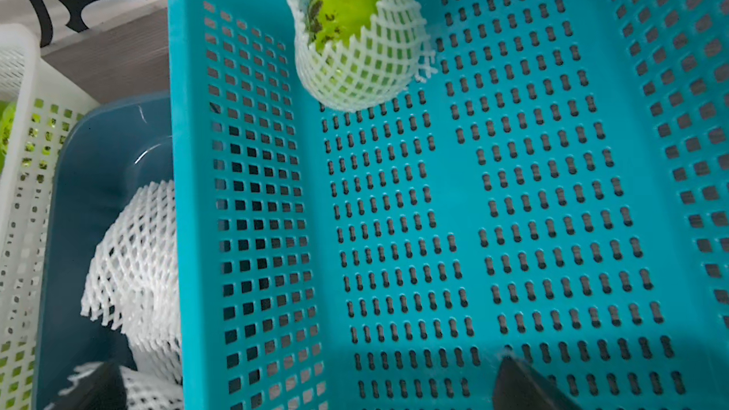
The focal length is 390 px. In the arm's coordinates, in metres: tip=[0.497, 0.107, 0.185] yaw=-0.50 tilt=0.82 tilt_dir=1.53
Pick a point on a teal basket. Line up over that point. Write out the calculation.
Teal basket: at (683, 168)
Where the gripper would land: (435, 309)
Gap right in the image ~ 0.123 m
Gap up in the image ~ 0.067 m
Image right, in the arm's axes = (cos(yaw), sin(yaw)) = (cos(-0.50), sin(-0.50)) = (0.878, -0.479)
Image up, in the arm's axes = (-sin(yaw), cos(yaw)) = (0.479, 0.878)
Move = gap right * image right + gap up * image up = 0.123 * (0.878, -0.479) + 0.067 * (0.479, 0.878) = (0.140, 0.000) m
Target = tip + move = (0.497, 0.107) + (0.140, 0.000) = (0.637, 0.107) m
Distance to move = sqrt(0.140**2 + 0.000**2) = 0.140 m
Lined up before moving (within 0.02 m)? 0.140 >= 0.02, so no
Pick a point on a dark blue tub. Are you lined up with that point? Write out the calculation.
Dark blue tub: at (98, 142)
Where the gripper would land: (435, 309)
Gap right in the image ~ -0.246 m
Gap up in the image ~ 0.112 m
Image right, in the arm's axes = (cos(yaw), sin(yaw)) = (cos(-0.50), sin(-0.50)) = (0.878, -0.479)
Image up, in the arm's axes = (-sin(yaw), cos(yaw)) = (0.479, 0.878)
Move = gap right * image right + gap up * image up = -0.246 * (0.878, -0.479) + 0.112 * (0.479, 0.878) = (-0.162, 0.216) m
Target = tip + move = (0.497, 0.107) + (-0.162, 0.216) = (0.335, 0.323) m
Distance to move = sqrt((-0.162)**2 + 0.216**2) = 0.270 m
Lined up (within 0.02 m)? 0.270 >= 0.02, so no
